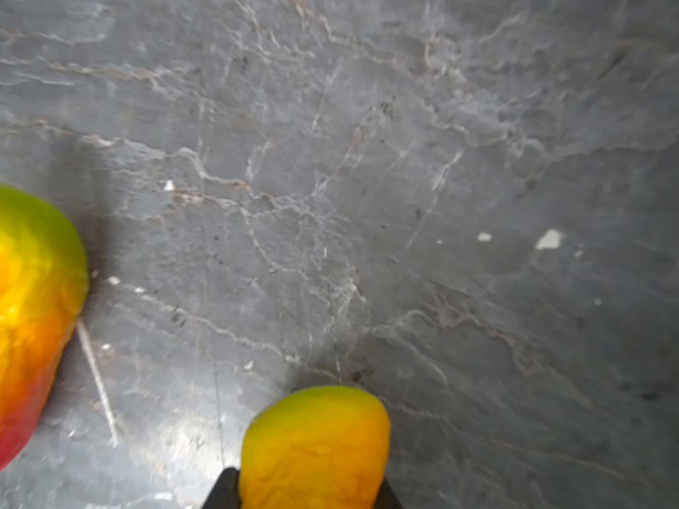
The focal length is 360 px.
Input: What's the z-distance of point (378, 35) from the camera?
Output: Roughly 106 millimeters.
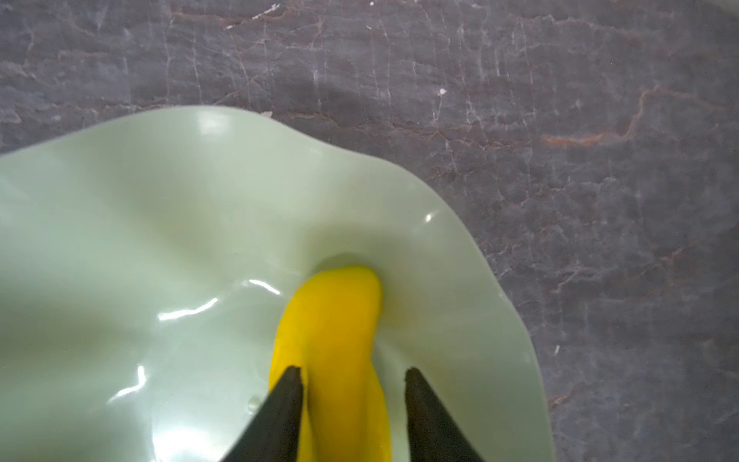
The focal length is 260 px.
Input: What's the z-distance of point (384, 309) from the camera?
Output: Roughly 140 millimeters.
